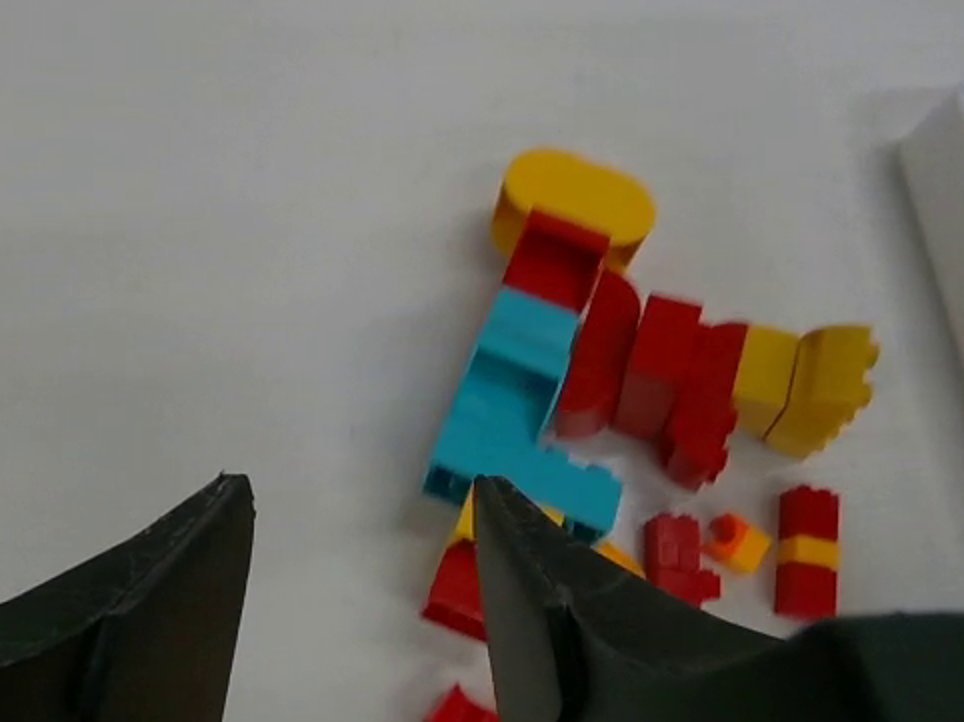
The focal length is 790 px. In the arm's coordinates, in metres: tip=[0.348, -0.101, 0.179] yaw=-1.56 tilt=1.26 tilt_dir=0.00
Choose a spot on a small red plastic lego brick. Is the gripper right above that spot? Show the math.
Small red plastic lego brick: pixel (607, 335)
Where the gripper would land: (363, 602)
Offset right in the image ≈ 0.091 m
Offset up in the image ≈ 0.091 m
Image right, in the arm's axes = (cos(yaw), sin(yaw)) = (cos(-1.56), sin(-1.56)) = (0.011, -1.000)
Image up, in the arm's axes = (-sin(yaw), cos(yaw)) = (1.000, 0.011)
Move = offset right × image right + offset up × image up = 0.091 × (0.011, -1.000) + 0.091 × (1.000, 0.011) = (0.092, -0.090) m
New position = tip + move = (0.348, -0.101) + (0.092, -0.090) = (0.440, -0.191) m
Length of the move = √(0.092² + (-0.090)²) = 0.129 m
Lined up (within 0.02 m)? 0.129 ≥ 0.02, so no
